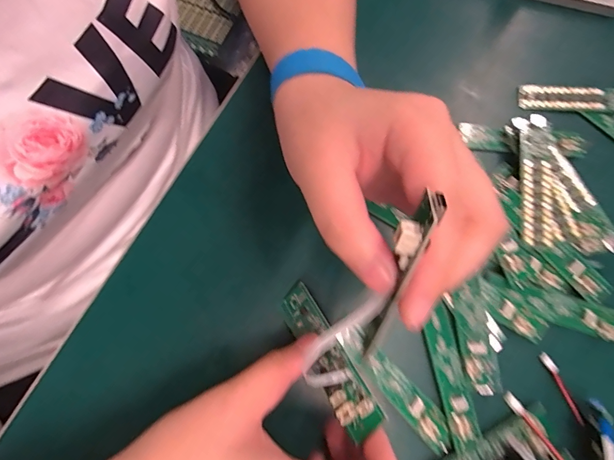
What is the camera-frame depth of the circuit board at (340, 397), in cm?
20.4
